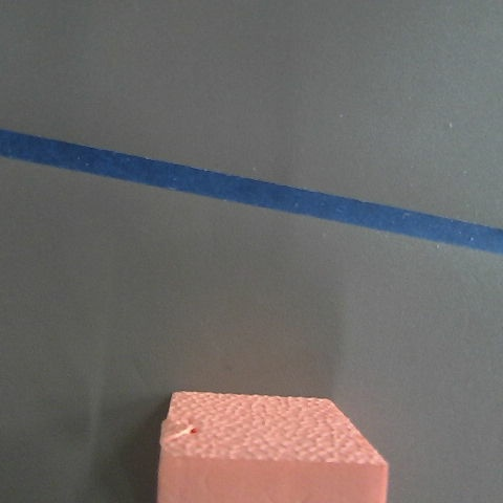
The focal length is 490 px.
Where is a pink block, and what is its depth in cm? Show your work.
Location: (233, 447)
Opposite edges: (161, 447), (372, 447)
Span in pixels = 372 - 161 = 211 px
True span ≈ 6.0 cm
Depth = focal length * true span / span in pixels = 490 * 6.0 / 211 = 13.9 cm
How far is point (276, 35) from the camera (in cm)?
18.6
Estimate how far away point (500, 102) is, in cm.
19.0
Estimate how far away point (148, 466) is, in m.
0.180
